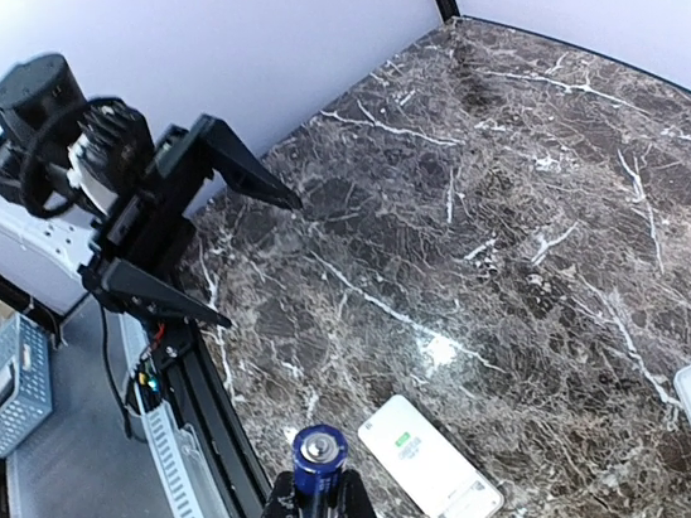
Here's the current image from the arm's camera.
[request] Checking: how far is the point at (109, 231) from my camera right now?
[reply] 24.0 centimetres
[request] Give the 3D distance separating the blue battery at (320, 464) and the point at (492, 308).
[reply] 35.9 centimetres
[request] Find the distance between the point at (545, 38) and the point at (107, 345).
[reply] 87.3 centimetres
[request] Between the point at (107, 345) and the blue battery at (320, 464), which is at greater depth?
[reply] the point at (107, 345)
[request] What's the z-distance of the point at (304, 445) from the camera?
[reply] 7.5 centimetres
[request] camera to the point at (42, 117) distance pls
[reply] 21.6 centimetres
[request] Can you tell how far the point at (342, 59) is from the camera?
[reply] 75.2 centimetres
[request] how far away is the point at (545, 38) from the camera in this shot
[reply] 60.6 centimetres
